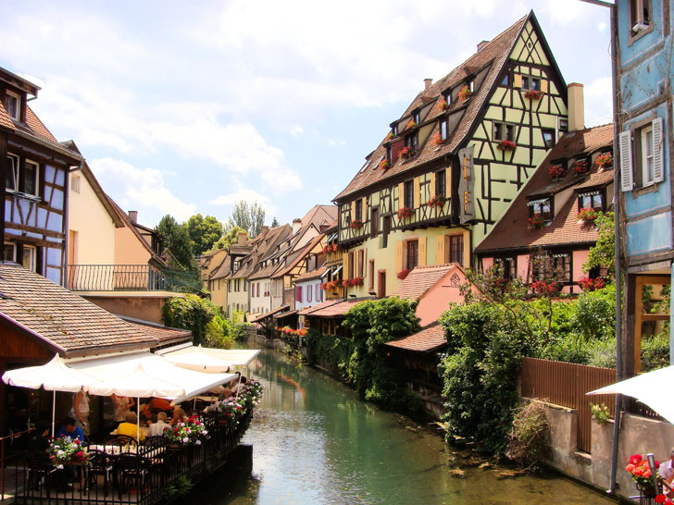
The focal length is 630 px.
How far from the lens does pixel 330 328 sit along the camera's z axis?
33562 millimetres

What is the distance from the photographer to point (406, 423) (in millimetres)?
18562

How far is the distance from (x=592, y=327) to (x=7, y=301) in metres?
13.1

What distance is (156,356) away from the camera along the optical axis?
1247cm

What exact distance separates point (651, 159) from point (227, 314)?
209 feet

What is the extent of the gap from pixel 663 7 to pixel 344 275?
2704cm

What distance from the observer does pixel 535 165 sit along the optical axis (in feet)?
85.8

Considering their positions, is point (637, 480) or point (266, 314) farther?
point (266, 314)

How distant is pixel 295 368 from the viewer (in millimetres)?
33344

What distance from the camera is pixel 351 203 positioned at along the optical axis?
35.8 meters

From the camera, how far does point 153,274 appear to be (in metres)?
21.4

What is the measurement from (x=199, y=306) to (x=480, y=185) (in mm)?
11967

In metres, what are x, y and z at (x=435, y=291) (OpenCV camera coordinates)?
(3.54, 1.41, 22.53)

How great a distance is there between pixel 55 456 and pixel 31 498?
2.15 feet

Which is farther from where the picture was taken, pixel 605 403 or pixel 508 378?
pixel 508 378

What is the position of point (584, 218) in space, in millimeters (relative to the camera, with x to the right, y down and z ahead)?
(8077, -1102, 20453)

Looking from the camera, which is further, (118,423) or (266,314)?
(266,314)

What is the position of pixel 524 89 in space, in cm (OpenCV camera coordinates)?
(790, -688, 2642)

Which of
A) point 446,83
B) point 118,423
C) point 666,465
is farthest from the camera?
point 446,83

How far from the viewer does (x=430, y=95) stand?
3281 centimetres

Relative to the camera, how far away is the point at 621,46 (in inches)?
476

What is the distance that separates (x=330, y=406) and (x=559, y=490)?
11.3 metres

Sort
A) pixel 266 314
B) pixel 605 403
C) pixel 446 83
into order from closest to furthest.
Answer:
pixel 605 403
pixel 446 83
pixel 266 314
